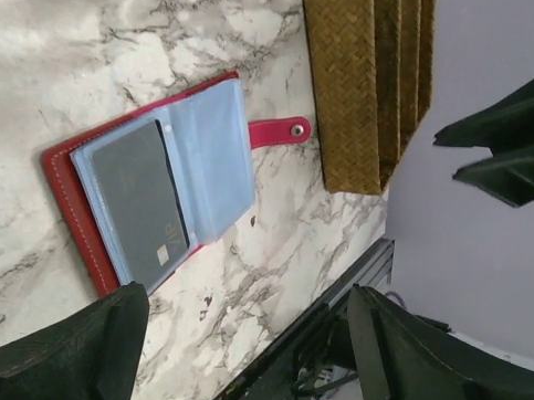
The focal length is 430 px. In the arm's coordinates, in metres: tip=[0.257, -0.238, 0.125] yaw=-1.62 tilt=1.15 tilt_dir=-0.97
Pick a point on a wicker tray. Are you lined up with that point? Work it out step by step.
Wicker tray: pixel (367, 17)
Going straight down, the gripper lands at: (44, 247)
Offset right in the image ≈ 0.264 m
Offset up in the image ≈ 0.135 m
Image right, in the arm's axes = (cos(yaw), sin(yaw)) = (cos(-1.62), sin(-1.62)) = (-0.049, -0.999)
Image up, in the arm's axes = (-sin(yaw), cos(yaw)) = (0.999, -0.049)
Move = offset right * image right + offset up * image up = 0.264 * (-0.049, -0.999) + 0.135 * (0.999, -0.049) = (0.122, -0.270) m
Goal = tip + move = (0.257, -0.238) + (0.122, -0.270) = (0.379, -0.508) m
Length of the move = sqrt(0.122^2 + (-0.270)^2) = 0.296 m
Lined up (within 0.02 m)? 0.296 >= 0.02, so no
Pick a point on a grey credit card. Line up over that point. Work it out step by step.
Grey credit card: pixel (132, 168)
Going straight down, the gripper lands at: (44, 247)
Offset right in the image ≈ 0.047 m
Offset up in the image ≈ 0.032 m
Image right, in the arm's axes = (cos(yaw), sin(yaw)) = (cos(-1.62), sin(-1.62)) = (-0.049, -0.999)
Image up, in the arm's axes = (-sin(yaw), cos(yaw)) = (0.999, -0.049)
Move = offset right * image right + offset up * image up = 0.047 * (-0.049, -0.999) + 0.032 * (0.999, -0.049) = (0.030, -0.049) m
Goal = tip + move = (0.257, -0.238) + (0.030, -0.049) = (0.287, -0.287) m
Length of the move = sqrt(0.030^2 + (-0.049)^2) = 0.057 m
Already lined up (within 0.02 m)? 0.057 >= 0.02, so no
